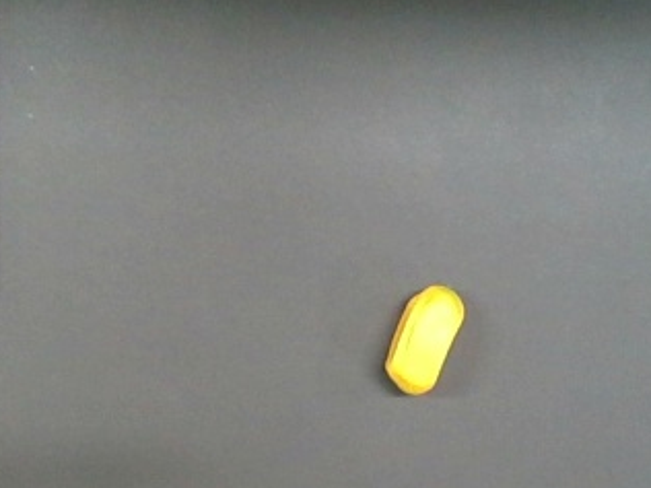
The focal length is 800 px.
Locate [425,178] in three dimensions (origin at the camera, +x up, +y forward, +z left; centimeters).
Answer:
(4.9, 62.3, -7.6)

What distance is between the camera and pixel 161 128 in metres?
0.617

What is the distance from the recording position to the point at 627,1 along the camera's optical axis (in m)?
0.626

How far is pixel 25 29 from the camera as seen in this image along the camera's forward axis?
0.613 m

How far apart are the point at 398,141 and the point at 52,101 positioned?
266 mm

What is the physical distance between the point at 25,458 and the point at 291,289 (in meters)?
0.255

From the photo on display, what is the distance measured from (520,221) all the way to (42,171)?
0.370 meters

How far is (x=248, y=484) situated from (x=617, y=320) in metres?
0.320

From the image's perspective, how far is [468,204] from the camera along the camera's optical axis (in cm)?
62.4

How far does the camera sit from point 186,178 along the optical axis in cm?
61.8

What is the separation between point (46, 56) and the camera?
0.614 metres

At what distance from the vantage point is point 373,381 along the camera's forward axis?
2.045 feet

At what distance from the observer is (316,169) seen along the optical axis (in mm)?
620

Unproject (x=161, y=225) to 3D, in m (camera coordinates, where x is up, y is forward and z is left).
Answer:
(0.014, 0.617, 0.127)

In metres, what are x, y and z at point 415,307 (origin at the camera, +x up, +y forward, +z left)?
(-0.048, 0.594, -0.066)

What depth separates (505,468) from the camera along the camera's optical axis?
62.7 centimetres

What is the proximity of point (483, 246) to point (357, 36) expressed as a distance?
0.185m

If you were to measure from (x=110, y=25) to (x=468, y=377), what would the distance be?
15.19 inches
